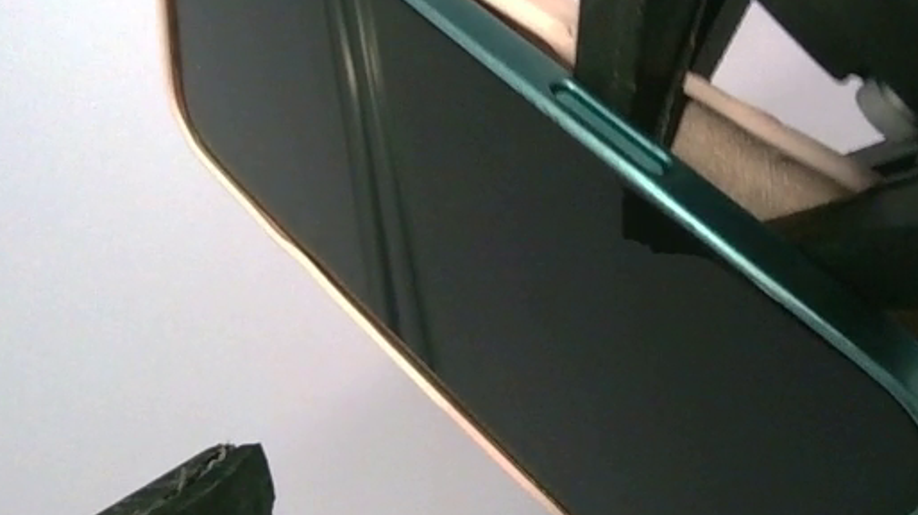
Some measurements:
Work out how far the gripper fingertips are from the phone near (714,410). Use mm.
18 mm.
